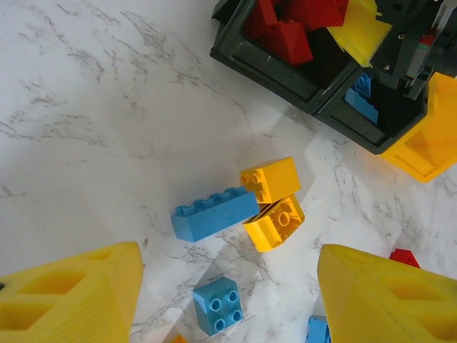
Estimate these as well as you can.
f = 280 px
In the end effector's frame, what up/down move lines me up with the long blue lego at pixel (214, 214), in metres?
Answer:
The up/down offset of the long blue lego at pixel (214, 214) from the tool axis, in the end effector's frame, is 0.058 metres down.
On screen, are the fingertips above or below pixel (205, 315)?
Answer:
The fingertips appear above pixel (205, 315) in the 2D image.
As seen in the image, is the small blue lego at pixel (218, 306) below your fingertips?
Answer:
Yes.
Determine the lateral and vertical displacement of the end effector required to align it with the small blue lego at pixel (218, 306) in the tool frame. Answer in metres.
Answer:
The in-plane displacement from the gripper axis to the small blue lego at pixel (218, 306) amounts to 0.009 metres left and 0.123 metres down.
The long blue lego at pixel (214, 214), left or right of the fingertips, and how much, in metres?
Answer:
The left/right gap between the gripper fingers and the long blue lego at pixel (214, 214) measures 0.012 metres left.
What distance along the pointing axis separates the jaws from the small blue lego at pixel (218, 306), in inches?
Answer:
For the fingertips to be even with the small blue lego at pixel (218, 306), the arm must advance 2.6 inches.
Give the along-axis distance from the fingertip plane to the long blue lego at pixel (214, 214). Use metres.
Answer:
Ignoring sideways offset, the long blue lego at pixel (214, 214) is ahead of the fingertips along the tool axis by 0.096 metres.
